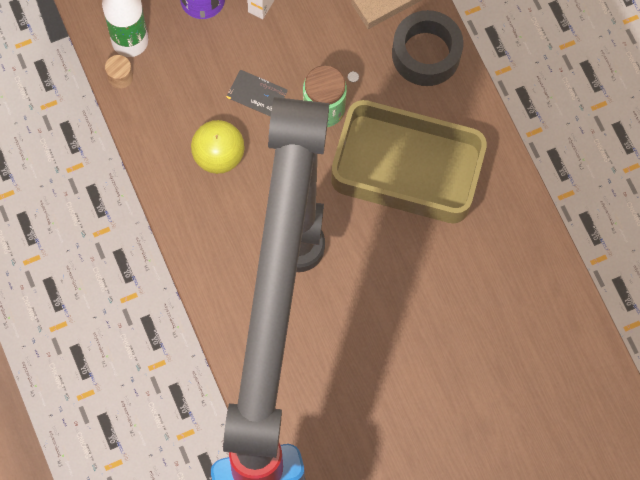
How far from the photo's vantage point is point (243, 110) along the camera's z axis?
2606mm

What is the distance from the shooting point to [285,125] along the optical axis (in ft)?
6.363

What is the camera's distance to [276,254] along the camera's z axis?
6.500ft

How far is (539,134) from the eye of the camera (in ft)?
11.098

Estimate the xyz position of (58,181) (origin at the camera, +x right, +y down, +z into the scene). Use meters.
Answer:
(-0.538, -0.120, 3.332)

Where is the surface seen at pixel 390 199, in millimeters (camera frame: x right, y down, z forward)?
(110, -63, 2527)

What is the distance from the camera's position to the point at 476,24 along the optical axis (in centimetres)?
345.5

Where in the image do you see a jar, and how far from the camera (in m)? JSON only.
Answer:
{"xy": [327, 90], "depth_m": 2.504}

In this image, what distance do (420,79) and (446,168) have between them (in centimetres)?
15.1

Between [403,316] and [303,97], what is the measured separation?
0.378 meters

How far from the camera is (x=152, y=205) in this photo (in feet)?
8.384

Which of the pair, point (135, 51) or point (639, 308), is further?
point (639, 308)

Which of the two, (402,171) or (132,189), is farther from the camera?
(132,189)

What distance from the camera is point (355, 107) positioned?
8.381ft

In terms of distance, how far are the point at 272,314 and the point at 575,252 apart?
0.719 metres

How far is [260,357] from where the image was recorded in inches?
79.15

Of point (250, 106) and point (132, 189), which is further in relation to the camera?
point (132, 189)

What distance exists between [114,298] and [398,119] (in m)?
0.925
